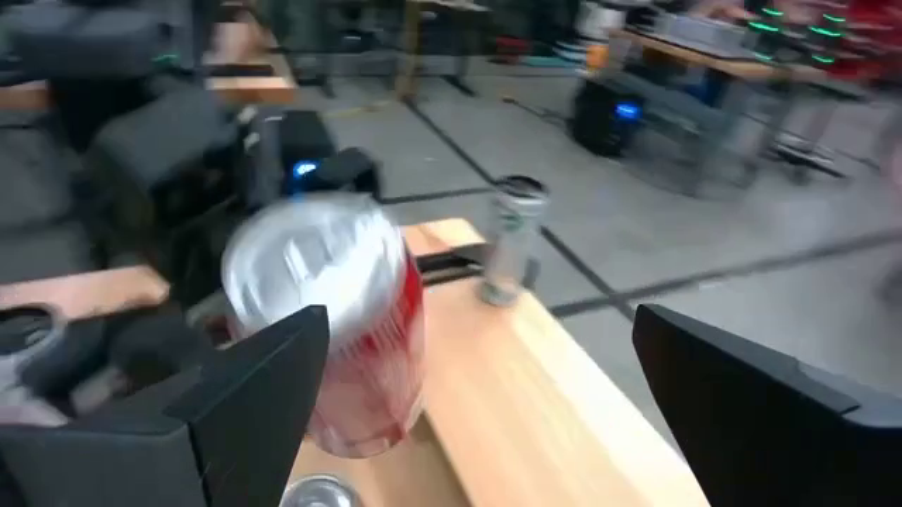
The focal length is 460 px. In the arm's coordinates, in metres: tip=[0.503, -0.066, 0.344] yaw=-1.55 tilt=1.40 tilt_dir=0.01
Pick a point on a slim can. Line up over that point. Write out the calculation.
Slim can: pixel (510, 241)
Where the gripper would land: below the image
Gap right in the image ≈ 0.073 m
Gap up in the image ≈ 0.364 m
Image right, in the arm's axes = (cos(yaw), sin(yaw)) = (cos(-1.55), sin(-1.55)) = (0.021, -1.000)
Image up, in the arm's axes = (-sin(yaw), cos(yaw)) = (1.000, 0.021)
Move = gap right × image right + gap up × image up = 0.073 × (0.021, -1.000) + 0.364 × (1.000, 0.021) = (0.366, -0.065) m
Goal = tip + move = (0.503, -0.066) + (0.366, -0.065) = (0.869, -0.131) m
Length of the move = √(0.366² + (-0.065)²) = 0.372 m
Lined up already (within 0.02 m)? 0.372 ≥ 0.02, so no
